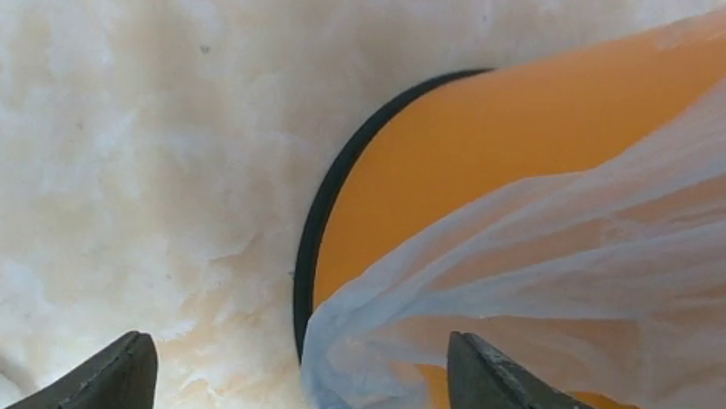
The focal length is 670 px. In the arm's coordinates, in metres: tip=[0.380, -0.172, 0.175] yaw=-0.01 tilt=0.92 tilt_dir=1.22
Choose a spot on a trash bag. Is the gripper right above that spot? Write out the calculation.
Trash bag: at (708, 279)
Where the gripper would land: (158, 302)
Gap right in the picture ≈ 0.061 m
Gap up in the picture ≈ 0.017 m
Picture right, in the arm's axes = (cos(yaw), sin(yaw)) = (cos(-0.01), sin(-0.01)) = (1.000, -0.010)
Picture up, in the arm's axes = (-sin(yaw), cos(yaw)) = (0.010, 1.000)
Move = gap right × picture right + gap up × picture up = 0.061 × (1.000, -0.010) + 0.017 × (0.010, 1.000) = (0.061, 0.016) m
Goal = tip + move = (0.380, -0.172) + (0.061, 0.016) = (0.441, -0.156) m
Distance to move = √(0.061² + 0.016²) = 0.063 m
Lined up (within 0.02 m)? 0.063 ≥ 0.02, so no
